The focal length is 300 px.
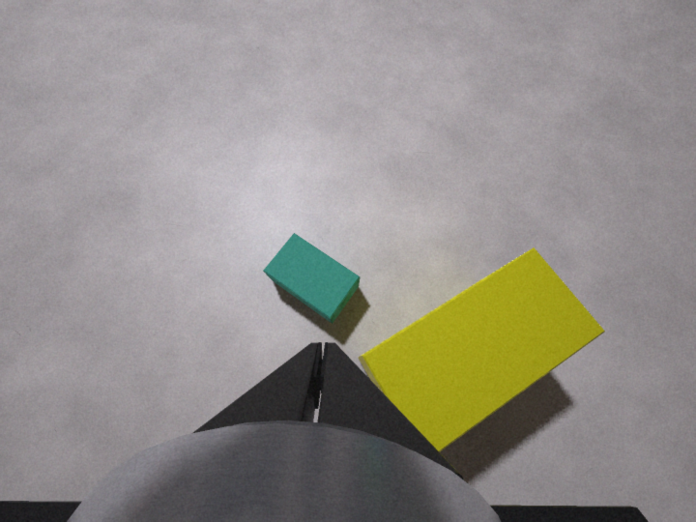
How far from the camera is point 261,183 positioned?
0.247m

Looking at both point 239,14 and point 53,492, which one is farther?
point 239,14

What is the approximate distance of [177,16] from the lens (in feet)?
1.019

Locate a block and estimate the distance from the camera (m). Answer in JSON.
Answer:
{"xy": [480, 348], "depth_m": 0.139}

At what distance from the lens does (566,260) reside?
0.740 ft

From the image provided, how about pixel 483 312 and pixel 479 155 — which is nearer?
pixel 483 312

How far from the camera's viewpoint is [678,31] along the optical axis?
30.3 cm

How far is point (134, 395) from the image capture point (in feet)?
0.644

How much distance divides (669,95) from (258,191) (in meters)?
0.385

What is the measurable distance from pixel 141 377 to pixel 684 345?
1.217ft

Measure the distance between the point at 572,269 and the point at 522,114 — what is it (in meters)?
0.146

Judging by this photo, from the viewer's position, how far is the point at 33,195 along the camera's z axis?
0.800ft

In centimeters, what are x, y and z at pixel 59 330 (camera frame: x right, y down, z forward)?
(-20.3, 4.9, 21.0)

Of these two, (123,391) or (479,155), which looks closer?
(123,391)

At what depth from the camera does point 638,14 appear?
31.1 cm

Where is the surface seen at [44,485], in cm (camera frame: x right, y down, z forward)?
(-18.3, 13.6, 18.1)

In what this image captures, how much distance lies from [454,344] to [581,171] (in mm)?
216

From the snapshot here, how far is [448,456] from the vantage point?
18.5 centimetres
